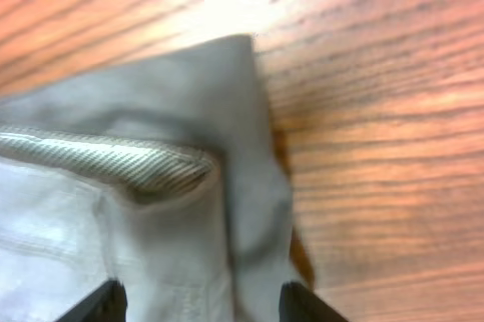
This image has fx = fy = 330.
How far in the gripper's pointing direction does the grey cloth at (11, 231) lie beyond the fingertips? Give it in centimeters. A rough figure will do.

8 cm.

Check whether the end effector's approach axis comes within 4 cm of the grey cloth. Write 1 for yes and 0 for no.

0

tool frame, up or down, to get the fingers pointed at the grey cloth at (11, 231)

Down.

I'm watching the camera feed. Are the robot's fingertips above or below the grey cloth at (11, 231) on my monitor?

Below.

